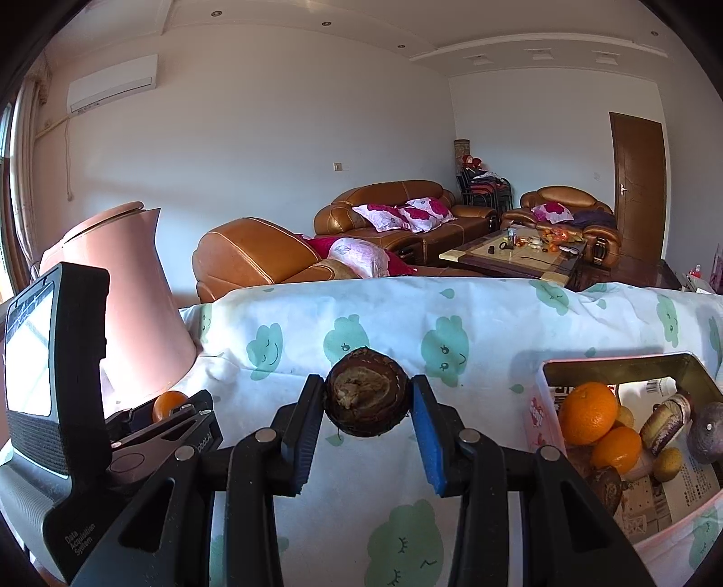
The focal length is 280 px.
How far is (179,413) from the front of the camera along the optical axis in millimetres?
125

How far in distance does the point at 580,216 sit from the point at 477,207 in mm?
1394

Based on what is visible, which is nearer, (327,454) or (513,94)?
(327,454)

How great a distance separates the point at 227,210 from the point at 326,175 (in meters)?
1.06

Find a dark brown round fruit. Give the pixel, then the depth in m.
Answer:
[366,398], 0.104 m

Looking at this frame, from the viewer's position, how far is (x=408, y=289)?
10.61 inches

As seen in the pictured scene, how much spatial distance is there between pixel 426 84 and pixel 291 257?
387.2 cm

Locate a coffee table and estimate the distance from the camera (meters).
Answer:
(511, 258), 1.450 meters

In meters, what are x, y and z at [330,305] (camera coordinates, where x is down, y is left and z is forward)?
(-0.005, 0.034, 0.275)

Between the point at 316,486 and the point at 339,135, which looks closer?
the point at 316,486

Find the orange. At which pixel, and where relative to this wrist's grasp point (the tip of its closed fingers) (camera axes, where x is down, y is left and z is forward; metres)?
(168, 403), offset (0.032, 0.146, 0.030)

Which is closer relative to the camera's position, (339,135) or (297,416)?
(297,416)

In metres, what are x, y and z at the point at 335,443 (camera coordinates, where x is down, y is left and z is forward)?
(0.098, 0.021, 0.190)

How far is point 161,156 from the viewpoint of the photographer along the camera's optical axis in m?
1.43

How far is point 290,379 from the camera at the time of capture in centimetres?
26.1

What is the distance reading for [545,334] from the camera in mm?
215

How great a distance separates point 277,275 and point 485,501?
1.07 m

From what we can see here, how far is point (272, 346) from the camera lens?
0.29m

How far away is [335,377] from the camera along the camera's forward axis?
4.43 inches

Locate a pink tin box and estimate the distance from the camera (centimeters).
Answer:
(538, 407), 15.3 centimeters

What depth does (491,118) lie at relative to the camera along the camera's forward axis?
3186mm
